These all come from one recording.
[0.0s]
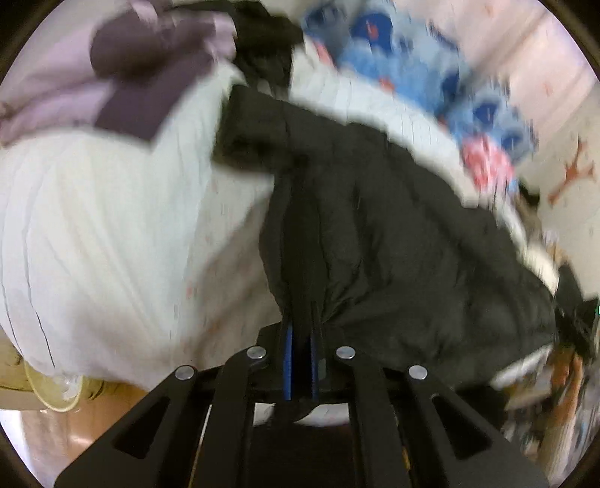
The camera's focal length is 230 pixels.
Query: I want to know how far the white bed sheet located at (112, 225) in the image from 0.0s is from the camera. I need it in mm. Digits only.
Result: 162
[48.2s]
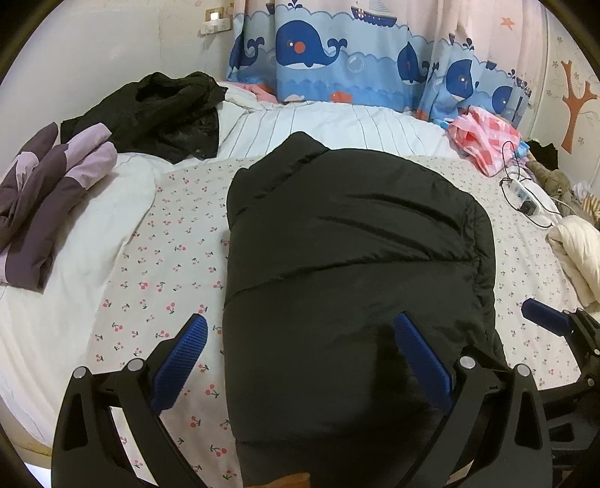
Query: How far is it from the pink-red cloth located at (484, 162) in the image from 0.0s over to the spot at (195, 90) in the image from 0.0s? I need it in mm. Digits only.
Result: 1189
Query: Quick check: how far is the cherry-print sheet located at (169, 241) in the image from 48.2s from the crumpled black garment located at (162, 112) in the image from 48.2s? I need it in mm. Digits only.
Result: 358
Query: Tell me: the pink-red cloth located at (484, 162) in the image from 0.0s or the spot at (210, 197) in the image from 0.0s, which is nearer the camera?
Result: spot at (210, 197) in the image from 0.0s
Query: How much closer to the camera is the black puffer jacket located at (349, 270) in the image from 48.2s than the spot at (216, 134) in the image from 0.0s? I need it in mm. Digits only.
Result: 172
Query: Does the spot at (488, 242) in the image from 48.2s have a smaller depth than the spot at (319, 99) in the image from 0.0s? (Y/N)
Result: Y
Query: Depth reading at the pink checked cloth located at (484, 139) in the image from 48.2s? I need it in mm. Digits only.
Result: 611
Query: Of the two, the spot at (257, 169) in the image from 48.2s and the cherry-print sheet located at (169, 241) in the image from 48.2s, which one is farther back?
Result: cherry-print sheet located at (169, 241) in the image from 48.2s
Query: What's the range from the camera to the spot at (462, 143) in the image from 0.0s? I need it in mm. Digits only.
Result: 893
